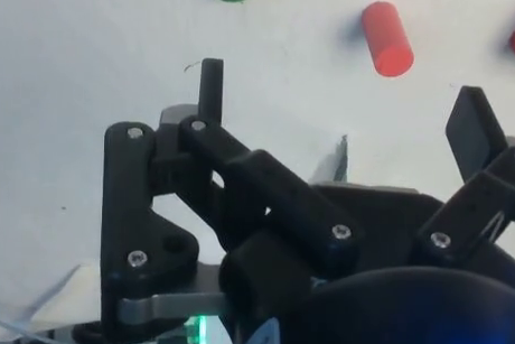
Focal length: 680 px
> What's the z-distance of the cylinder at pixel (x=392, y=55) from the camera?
Approximately 49.2 cm.
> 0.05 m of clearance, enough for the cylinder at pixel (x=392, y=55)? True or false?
True.
